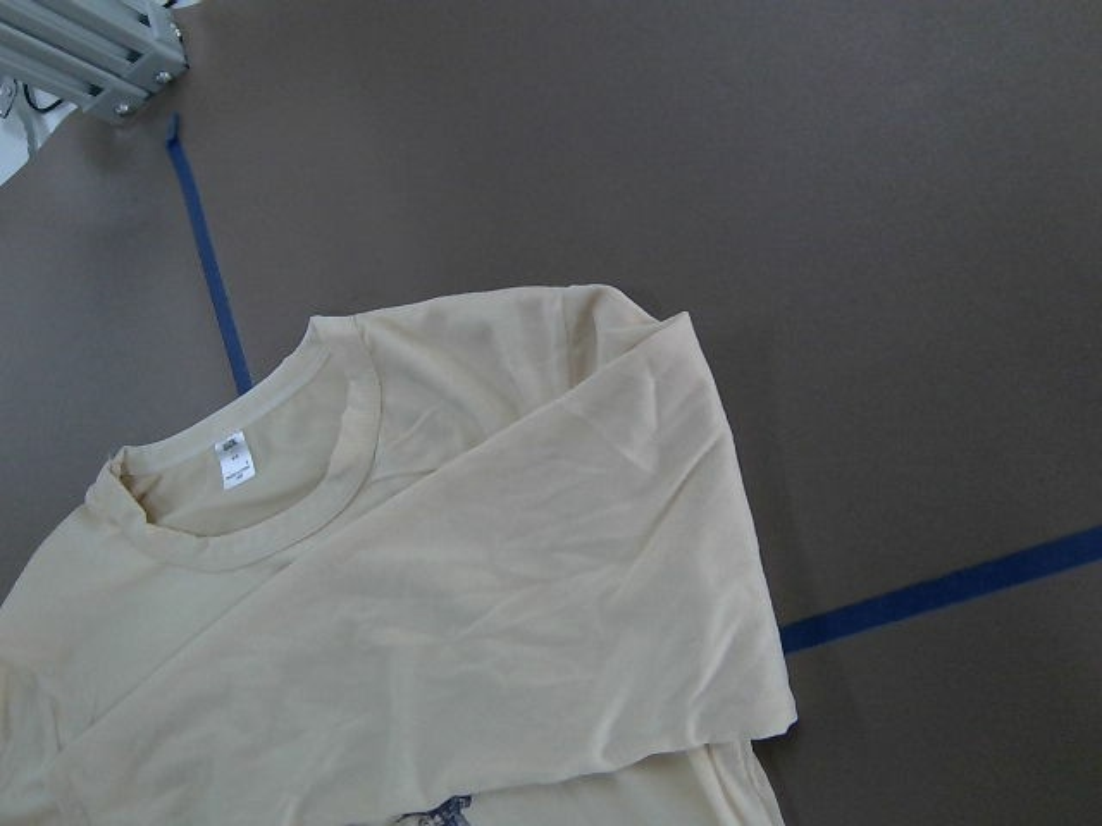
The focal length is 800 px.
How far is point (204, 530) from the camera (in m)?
0.412
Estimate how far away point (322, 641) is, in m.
0.368
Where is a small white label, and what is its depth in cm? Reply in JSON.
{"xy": [231, 451], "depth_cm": 40.7}
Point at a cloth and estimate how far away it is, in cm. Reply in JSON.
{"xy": [479, 584], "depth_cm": 32.9}
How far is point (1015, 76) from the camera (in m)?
0.269
